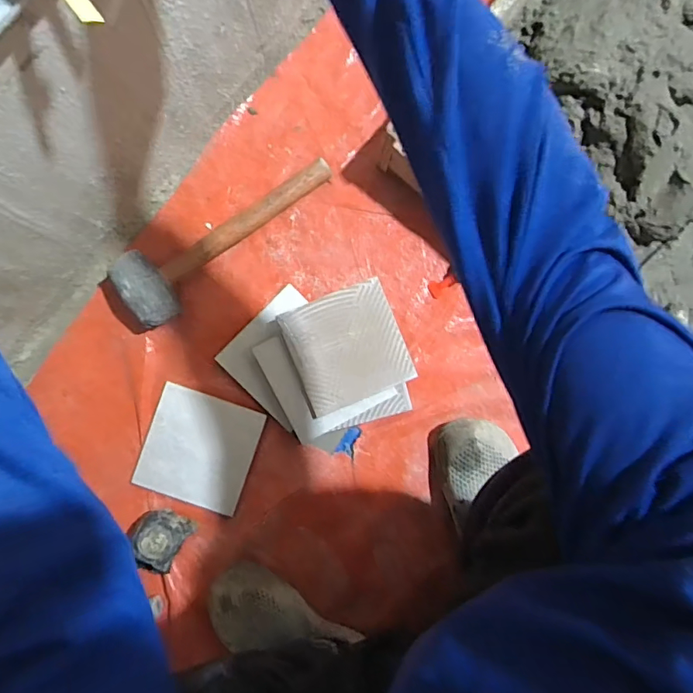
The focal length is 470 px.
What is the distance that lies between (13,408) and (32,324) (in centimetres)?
46.9

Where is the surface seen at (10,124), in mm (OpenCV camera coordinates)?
(-299, -197, 420)

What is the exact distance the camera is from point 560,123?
0.262 meters

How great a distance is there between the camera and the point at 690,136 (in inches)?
26.31

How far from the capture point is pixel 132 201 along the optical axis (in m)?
0.641

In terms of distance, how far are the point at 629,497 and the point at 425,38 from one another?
0.825 feet

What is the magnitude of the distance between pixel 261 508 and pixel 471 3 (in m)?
0.614

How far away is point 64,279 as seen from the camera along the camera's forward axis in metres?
0.644

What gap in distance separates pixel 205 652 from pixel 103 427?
0.350m

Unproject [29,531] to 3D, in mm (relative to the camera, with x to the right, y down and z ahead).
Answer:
(-170, 99, 253)

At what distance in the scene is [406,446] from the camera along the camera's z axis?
67.2 centimetres

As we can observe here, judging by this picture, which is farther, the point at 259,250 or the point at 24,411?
the point at 259,250

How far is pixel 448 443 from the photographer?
2.085 feet

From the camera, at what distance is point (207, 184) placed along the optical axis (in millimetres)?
685

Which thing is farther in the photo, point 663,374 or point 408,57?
point 408,57

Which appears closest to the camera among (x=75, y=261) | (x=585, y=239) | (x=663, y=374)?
(x=663, y=374)

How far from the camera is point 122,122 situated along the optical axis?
1.724 feet

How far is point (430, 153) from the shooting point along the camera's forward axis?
0.273 metres

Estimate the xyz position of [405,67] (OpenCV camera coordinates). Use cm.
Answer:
(3.3, -15.6, 26.5)

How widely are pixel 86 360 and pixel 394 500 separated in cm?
48.4

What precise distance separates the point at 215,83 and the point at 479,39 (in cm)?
45.9

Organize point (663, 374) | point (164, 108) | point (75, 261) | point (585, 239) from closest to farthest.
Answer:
point (663, 374) → point (585, 239) → point (164, 108) → point (75, 261)
